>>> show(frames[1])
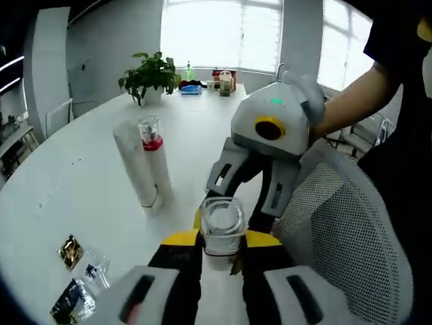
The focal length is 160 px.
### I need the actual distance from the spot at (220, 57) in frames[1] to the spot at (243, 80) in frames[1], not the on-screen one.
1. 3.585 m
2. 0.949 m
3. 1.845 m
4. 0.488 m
4. 0.488 m

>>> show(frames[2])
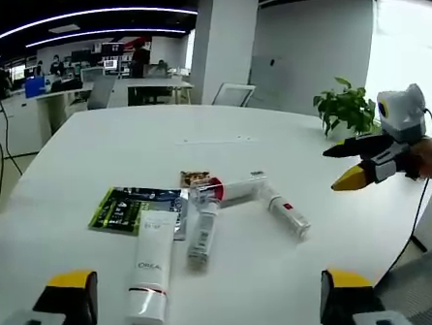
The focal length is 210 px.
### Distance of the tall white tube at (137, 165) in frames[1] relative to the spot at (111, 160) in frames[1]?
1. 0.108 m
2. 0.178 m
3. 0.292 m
3. 0.292 m

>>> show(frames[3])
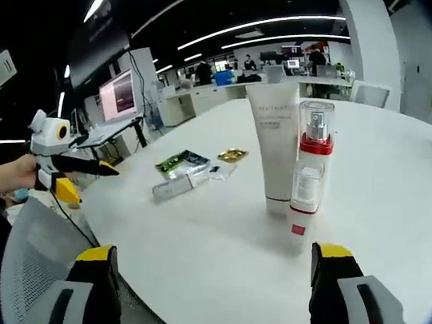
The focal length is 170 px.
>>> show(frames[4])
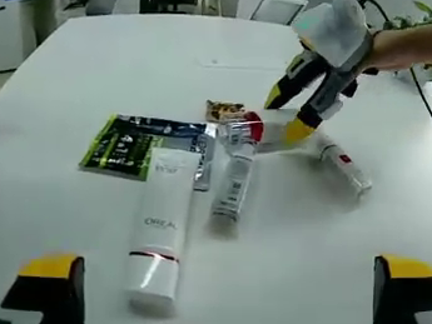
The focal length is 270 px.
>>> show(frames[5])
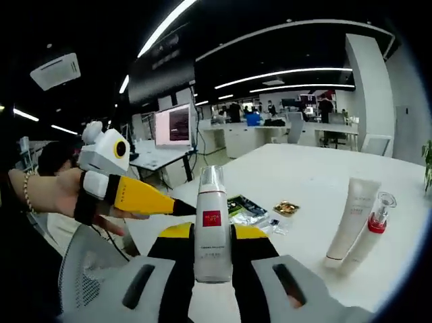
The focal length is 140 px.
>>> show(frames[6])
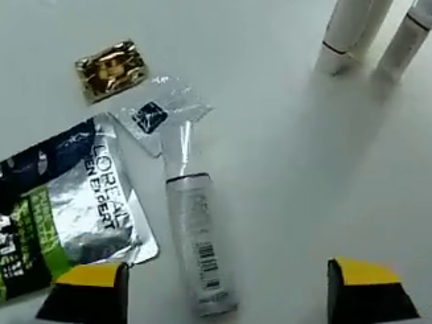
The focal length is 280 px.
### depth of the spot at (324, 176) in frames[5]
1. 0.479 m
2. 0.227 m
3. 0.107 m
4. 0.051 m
1. 0.479 m

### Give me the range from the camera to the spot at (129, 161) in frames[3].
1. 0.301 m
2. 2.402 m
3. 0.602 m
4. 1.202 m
3. 0.602 m

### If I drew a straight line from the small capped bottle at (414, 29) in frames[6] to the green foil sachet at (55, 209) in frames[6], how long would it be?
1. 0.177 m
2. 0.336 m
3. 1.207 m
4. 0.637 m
2. 0.336 m

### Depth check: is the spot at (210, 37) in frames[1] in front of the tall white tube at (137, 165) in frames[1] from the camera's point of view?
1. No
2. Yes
1. No

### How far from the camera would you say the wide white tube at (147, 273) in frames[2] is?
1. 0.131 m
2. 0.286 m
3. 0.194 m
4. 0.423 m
3. 0.194 m

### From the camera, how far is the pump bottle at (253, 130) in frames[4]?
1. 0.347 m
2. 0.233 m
1. 0.347 m

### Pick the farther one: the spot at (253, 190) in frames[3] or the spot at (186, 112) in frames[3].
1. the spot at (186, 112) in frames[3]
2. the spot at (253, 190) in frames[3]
1. the spot at (186, 112) in frames[3]

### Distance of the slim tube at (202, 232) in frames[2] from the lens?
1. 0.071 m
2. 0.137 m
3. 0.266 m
3. 0.266 m

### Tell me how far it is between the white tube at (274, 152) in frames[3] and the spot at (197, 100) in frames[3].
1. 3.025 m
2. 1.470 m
1. 3.025 m

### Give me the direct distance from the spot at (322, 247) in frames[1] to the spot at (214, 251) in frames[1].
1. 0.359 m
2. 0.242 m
2. 0.242 m

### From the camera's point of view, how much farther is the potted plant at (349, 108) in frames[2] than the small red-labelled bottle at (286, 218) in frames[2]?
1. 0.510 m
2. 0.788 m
1. 0.510 m

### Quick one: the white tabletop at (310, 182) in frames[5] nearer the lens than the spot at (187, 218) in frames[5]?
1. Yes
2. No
2. No

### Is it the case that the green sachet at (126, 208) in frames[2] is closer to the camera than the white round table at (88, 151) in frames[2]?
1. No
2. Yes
2. Yes

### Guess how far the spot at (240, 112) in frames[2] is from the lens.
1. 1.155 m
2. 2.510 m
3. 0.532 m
1. 1.155 m

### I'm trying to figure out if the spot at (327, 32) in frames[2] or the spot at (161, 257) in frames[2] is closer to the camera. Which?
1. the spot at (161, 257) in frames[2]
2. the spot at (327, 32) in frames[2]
1. the spot at (161, 257) in frames[2]

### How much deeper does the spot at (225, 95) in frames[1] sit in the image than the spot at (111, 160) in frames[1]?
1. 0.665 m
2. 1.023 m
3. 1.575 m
1. 0.665 m

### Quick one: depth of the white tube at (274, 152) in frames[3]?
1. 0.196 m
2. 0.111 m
1. 0.196 m

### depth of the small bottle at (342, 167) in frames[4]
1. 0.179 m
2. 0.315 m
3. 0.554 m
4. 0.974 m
2. 0.315 m

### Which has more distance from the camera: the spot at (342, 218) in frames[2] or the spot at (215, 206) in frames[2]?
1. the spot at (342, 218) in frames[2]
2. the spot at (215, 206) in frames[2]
1. the spot at (342, 218) in frames[2]

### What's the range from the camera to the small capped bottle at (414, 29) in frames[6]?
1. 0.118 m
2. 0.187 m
2. 0.187 m

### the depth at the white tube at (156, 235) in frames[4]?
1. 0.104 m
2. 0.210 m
2. 0.210 m

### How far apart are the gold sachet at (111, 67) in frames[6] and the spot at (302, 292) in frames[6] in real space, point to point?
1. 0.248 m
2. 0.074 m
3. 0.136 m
1. 0.248 m

